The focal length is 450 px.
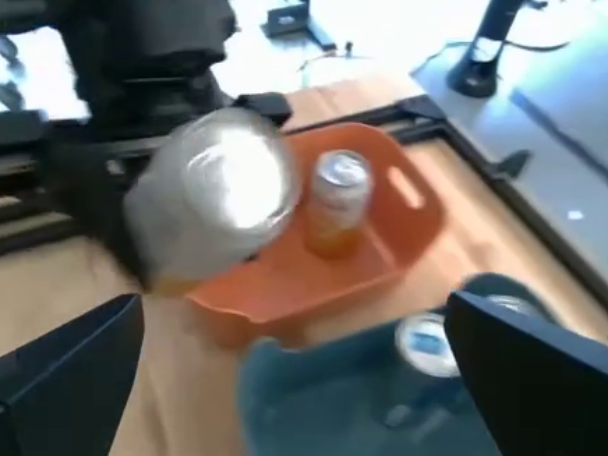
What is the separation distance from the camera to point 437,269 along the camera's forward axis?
566mm

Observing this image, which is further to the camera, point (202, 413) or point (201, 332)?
point (201, 332)

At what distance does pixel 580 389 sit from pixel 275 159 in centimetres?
14.6

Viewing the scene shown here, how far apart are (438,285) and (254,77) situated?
1.797 metres

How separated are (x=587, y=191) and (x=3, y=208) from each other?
6.645 ft

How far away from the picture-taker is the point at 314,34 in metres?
2.425

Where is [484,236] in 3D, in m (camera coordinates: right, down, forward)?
(0.229, 0.011, 0.604)

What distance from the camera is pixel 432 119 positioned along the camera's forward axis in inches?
28.10

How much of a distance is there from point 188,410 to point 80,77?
13.08 inches

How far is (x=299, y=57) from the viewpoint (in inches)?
89.25

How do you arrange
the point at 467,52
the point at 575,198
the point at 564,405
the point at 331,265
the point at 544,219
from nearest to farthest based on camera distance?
the point at 564,405 → the point at 331,265 → the point at 544,219 → the point at 575,198 → the point at 467,52

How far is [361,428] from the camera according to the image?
1.434ft

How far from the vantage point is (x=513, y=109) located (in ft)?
7.331

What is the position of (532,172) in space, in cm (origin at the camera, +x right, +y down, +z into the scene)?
(92.8, -22.9, 195.7)

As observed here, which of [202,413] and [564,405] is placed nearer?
[564,405]

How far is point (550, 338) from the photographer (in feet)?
0.271

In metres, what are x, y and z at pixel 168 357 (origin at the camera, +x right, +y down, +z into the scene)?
(-0.146, 0.138, 0.467)

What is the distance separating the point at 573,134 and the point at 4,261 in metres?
2.287

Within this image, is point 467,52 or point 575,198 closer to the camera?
point 575,198

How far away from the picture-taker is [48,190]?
0.695 ft

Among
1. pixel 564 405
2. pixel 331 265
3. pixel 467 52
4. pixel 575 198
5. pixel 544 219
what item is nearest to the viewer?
pixel 564 405

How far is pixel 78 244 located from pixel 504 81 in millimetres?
2371

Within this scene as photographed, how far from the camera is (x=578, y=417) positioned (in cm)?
7.3
